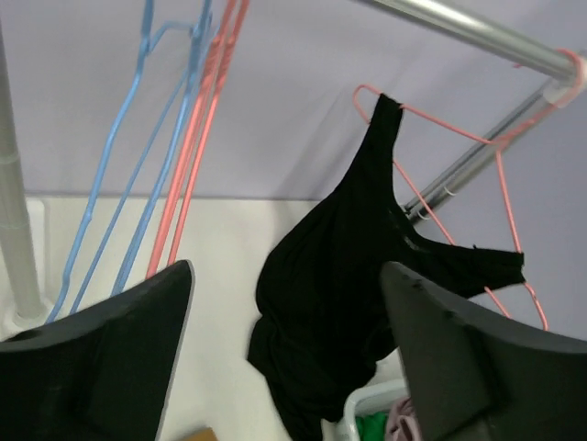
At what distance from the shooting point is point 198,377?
52.7cm

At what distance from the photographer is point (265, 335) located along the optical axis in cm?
59.0

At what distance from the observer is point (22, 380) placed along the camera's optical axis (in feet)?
0.186

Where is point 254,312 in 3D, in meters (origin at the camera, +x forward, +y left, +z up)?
(0.621, 0.070, -0.154)

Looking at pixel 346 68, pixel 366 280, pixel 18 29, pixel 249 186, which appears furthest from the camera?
pixel 249 186

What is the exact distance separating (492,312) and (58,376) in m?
0.099

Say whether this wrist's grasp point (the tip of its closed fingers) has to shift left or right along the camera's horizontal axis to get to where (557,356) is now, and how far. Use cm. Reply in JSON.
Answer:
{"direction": "right", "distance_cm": 4.2}

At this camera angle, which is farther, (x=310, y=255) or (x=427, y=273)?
(x=310, y=255)

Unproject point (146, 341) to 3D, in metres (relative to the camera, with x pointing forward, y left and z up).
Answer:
(0.103, 0.043, -0.034)

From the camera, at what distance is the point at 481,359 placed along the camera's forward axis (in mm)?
75

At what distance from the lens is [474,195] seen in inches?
33.69

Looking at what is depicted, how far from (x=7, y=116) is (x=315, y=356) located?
0.508m

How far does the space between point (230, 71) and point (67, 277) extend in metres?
0.375

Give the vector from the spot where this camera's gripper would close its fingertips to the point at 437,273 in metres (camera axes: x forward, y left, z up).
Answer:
(0.327, -0.193, -0.047)

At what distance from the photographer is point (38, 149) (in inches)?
19.33

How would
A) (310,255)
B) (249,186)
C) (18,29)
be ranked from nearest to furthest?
(18,29)
(310,255)
(249,186)

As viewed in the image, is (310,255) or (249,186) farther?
(249,186)

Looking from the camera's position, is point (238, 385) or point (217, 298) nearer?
point (238, 385)

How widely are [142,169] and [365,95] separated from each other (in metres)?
0.386

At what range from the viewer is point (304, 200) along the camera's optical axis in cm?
82.1

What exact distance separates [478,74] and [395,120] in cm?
25.7

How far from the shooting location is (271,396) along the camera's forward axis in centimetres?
55.6

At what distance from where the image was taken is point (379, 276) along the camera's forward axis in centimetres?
55.1

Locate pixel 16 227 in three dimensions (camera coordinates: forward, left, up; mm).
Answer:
(295, 232, -3)

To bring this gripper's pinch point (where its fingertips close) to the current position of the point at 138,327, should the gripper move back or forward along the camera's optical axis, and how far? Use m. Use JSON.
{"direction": "back", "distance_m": 0.051}

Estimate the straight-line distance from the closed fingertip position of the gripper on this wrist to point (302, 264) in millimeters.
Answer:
519

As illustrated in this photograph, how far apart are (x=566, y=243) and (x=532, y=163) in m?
0.174
